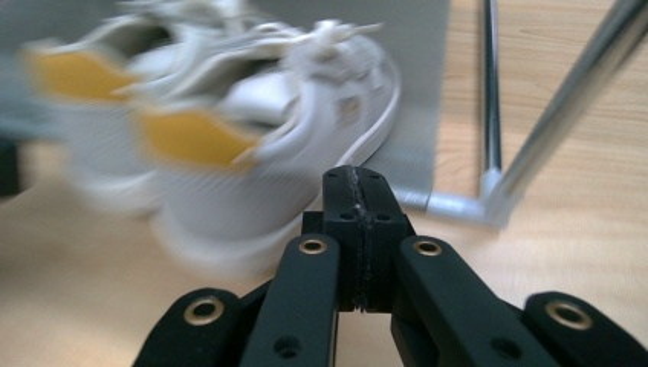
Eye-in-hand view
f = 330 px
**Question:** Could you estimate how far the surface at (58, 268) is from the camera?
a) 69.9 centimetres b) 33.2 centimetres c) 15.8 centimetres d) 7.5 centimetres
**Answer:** c

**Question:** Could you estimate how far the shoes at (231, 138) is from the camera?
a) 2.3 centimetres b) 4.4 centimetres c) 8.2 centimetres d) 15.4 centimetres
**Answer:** c

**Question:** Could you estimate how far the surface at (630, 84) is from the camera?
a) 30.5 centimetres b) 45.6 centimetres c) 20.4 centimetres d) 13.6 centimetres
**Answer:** c

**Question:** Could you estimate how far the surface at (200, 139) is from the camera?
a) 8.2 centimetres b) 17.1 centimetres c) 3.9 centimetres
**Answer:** a

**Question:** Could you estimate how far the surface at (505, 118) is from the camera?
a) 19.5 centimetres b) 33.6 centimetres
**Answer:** a

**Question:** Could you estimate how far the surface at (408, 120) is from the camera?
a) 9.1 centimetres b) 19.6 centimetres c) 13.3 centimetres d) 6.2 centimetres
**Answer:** b

